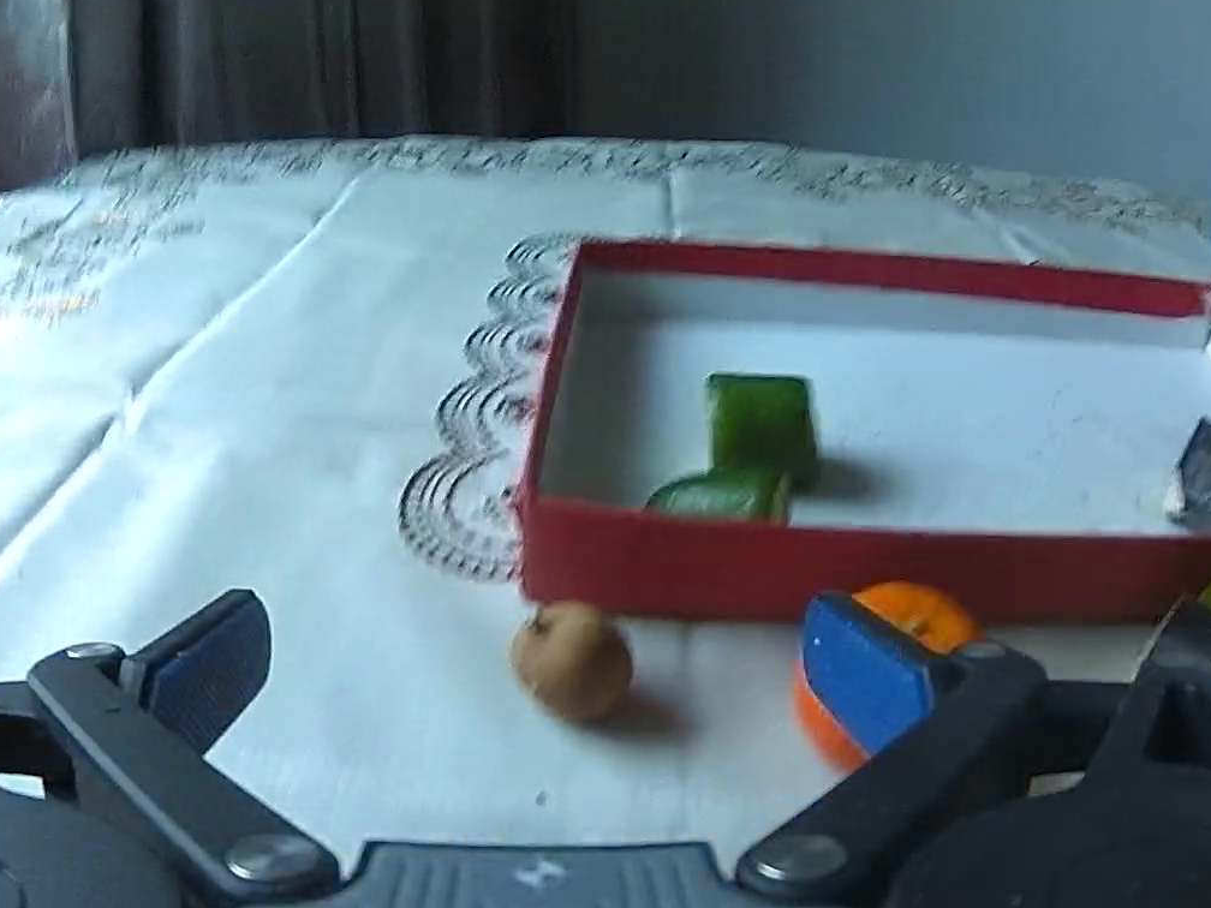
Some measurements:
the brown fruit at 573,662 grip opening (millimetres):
29
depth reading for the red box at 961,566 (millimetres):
197
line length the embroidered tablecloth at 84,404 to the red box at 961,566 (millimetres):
306
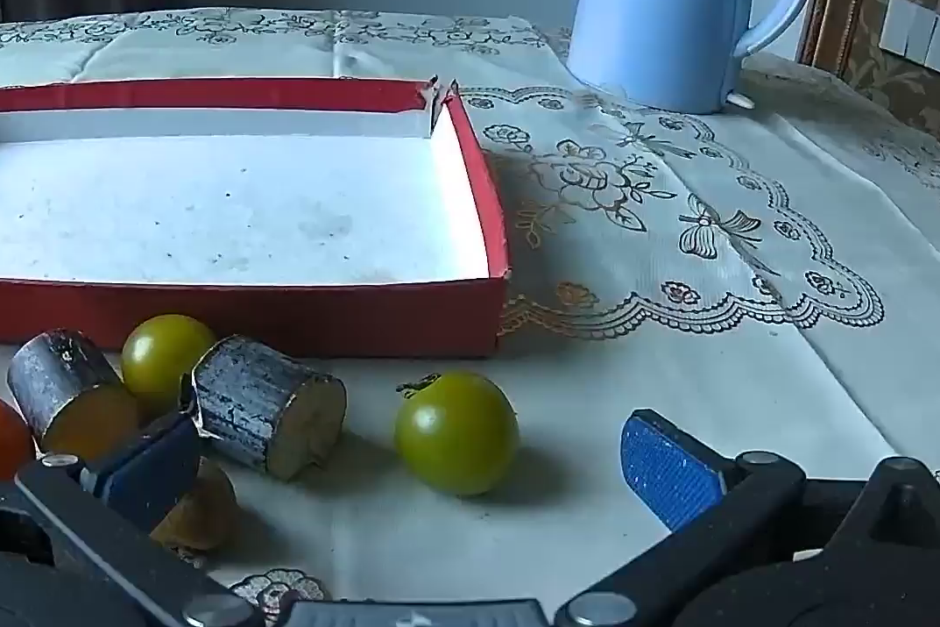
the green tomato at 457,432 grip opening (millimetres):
35
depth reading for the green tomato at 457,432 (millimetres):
173
